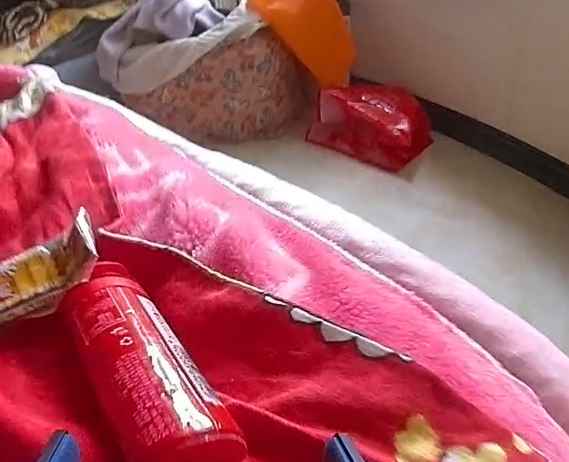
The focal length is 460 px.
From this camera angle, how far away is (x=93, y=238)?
164 millimetres

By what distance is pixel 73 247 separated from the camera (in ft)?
0.53

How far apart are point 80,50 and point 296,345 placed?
1505 mm

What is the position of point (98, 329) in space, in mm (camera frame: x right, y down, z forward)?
(-61, 32, 139)

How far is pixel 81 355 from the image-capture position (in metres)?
0.14

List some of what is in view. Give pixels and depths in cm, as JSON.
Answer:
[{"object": "floor", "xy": [487, 226], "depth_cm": 105.3}, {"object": "orange bag", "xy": [306, 15], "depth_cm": 120.5}, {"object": "wrapper", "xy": [16, 289], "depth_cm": 15.4}, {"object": "red bag", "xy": [369, 126], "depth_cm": 125.1}, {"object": "red plastic bottle", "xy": [153, 378], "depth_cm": 12.3}]

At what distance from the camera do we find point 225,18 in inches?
46.98

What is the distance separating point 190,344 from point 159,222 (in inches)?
2.72

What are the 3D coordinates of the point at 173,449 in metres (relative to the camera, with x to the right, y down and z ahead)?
(-0.027, 0.055, 0.104)

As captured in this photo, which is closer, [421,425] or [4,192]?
[421,425]

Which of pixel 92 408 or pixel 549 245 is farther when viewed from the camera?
pixel 549 245

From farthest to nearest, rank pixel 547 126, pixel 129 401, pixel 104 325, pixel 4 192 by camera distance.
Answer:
1. pixel 547 126
2. pixel 4 192
3. pixel 104 325
4. pixel 129 401

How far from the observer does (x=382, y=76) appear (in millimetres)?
1451

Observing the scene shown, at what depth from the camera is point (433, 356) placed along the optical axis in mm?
151

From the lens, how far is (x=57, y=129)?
0.27m

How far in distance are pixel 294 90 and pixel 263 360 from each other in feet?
4.29

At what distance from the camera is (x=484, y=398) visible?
0.455ft

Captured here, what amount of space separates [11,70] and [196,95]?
0.76 metres
